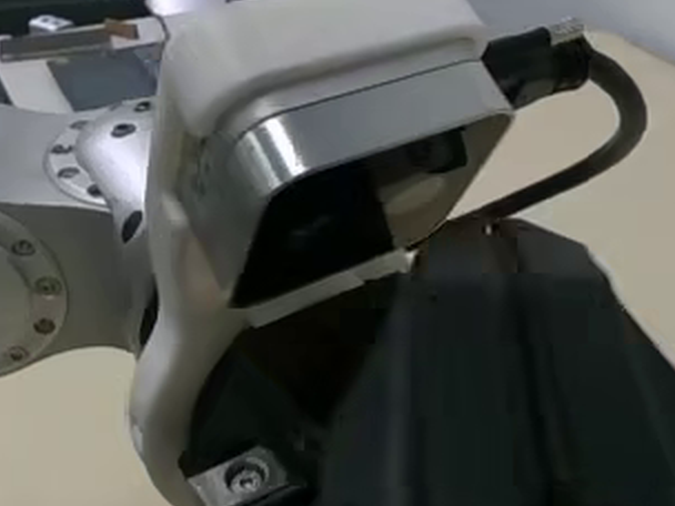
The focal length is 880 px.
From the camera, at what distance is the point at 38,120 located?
230 mm

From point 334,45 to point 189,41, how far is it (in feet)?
0.06

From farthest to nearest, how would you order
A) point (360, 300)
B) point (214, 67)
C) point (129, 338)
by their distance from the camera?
point (129, 338), point (360, 300), point (214, 67)

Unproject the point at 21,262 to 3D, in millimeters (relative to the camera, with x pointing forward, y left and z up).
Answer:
(213, 74, -2)

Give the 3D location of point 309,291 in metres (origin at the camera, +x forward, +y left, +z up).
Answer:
(0.144, 0.004, -0.006)

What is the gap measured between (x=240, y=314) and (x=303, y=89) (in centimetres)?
4.6

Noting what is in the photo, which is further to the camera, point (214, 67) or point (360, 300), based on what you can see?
point (360, 300)

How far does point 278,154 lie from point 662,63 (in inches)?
31.61

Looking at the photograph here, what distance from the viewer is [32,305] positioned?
22.1cm

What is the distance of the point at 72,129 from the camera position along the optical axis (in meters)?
0.23

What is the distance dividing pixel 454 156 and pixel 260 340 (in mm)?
49

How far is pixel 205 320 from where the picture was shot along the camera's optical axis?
0.491 ft

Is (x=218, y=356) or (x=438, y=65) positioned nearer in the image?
(x=438, y=65)

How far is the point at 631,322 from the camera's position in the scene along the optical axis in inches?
2.93

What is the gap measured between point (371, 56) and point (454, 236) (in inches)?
1.51

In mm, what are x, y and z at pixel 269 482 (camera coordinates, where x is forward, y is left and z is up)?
(144, 11, -36)

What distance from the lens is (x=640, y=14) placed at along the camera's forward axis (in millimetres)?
834

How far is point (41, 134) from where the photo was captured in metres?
0.23

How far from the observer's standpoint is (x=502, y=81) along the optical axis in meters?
0.14

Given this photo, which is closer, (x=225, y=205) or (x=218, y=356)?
(x=225, y=205)

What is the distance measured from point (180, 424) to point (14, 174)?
82 millimetres

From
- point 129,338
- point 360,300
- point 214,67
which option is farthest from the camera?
point 129,338

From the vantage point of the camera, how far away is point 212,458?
0.522 feet
